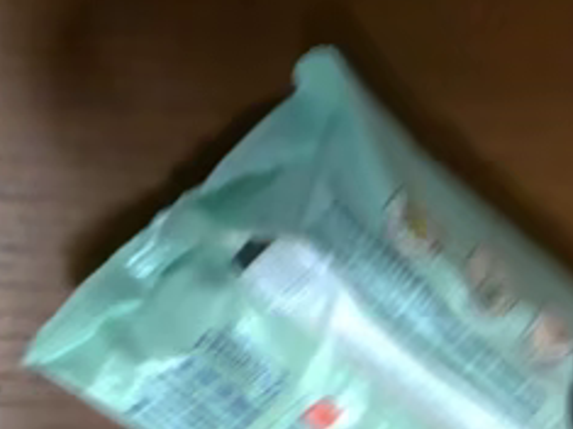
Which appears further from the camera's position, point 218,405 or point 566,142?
point 566,142

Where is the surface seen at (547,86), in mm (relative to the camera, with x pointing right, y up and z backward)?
(53, 27, -168)

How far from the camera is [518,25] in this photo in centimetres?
16.2

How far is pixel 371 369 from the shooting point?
0.151 m

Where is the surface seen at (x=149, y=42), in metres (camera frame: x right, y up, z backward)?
(-0.026, 0.032, -0.145)

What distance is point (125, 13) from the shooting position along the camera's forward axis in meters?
0.142

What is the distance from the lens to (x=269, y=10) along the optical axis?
5.85 inches

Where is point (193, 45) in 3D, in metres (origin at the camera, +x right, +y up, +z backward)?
(-0.018, 0.032, -0.147)

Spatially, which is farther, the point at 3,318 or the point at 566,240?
the point at 566,240

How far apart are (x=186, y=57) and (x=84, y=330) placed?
2.14 inches

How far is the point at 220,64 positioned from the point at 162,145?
0.019 m

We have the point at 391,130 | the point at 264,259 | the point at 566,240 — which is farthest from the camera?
the point at 566,240

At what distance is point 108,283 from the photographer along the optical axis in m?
0.144

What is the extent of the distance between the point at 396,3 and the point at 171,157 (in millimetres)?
53

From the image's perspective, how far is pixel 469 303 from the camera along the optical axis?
0.153 m

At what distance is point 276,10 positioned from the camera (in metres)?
0.149

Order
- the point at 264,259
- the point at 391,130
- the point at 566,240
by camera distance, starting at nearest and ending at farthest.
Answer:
the point at 264,259 < the point at 391,130 < the point at 566,240

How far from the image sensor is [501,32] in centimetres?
16.2

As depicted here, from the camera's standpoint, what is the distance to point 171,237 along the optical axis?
141 millimetres

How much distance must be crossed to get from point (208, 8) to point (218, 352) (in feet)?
0.208

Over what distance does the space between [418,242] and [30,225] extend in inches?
2.90

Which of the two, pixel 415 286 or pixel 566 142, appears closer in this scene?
pixel 415 286

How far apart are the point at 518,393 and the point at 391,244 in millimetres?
41
